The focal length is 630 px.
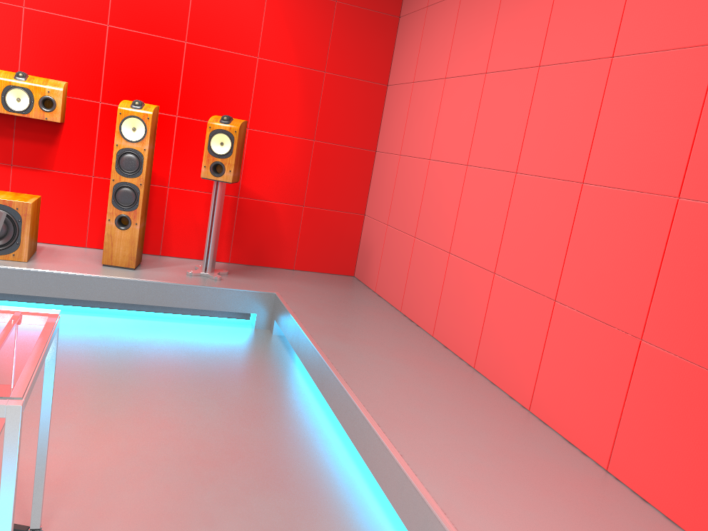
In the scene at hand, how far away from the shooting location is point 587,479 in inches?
86.8

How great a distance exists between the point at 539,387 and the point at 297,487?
112 centimetres

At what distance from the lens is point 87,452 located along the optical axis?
2275 millimetres

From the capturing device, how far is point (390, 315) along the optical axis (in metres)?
4.01

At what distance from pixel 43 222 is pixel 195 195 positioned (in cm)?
103

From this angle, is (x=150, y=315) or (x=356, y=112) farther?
(x=356, y=112)

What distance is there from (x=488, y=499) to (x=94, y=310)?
111 inches

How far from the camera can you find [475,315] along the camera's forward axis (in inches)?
128

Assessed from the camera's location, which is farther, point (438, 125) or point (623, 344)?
point (438, 125)

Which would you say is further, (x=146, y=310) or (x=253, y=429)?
(x=146, y=310)

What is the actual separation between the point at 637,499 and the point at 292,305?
2242 mm

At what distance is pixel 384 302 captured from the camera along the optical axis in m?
4.34

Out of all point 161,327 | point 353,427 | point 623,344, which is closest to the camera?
point 623,344

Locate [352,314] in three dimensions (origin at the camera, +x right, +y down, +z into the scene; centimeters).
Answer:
(-1, 30, 388)

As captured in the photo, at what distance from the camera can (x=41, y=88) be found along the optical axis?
12.8 ft

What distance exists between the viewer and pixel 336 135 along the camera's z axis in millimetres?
4777

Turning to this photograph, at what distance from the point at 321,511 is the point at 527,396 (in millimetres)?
1098

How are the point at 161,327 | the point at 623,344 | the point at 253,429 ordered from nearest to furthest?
the point at 623,344 → the point at 253,429 → the point at 161,327

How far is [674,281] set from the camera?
210cm

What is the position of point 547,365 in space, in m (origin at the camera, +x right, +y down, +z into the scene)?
(0.82, 0.42, 2.67)

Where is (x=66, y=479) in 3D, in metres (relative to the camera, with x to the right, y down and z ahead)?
(-0.96, 0.71, 2.09)

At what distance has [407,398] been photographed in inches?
105

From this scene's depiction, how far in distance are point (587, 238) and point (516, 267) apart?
49cm
